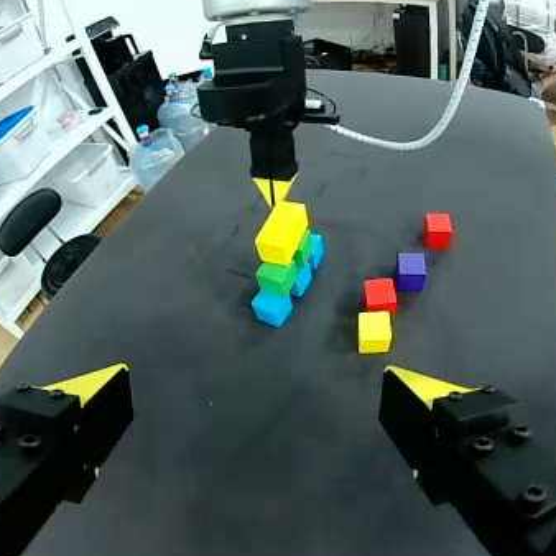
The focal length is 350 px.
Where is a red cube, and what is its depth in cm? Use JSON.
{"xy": [379, 290], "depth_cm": 33.2}
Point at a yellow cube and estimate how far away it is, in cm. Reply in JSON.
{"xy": [280, 236], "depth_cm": 33.2}
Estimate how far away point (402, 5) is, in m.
1.886
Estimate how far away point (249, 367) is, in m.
0.341
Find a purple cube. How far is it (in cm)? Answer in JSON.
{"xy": [412, 273], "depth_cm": 33.3}
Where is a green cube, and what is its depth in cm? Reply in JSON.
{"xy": [277, 278], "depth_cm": 33.6}
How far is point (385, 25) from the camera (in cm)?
249.9
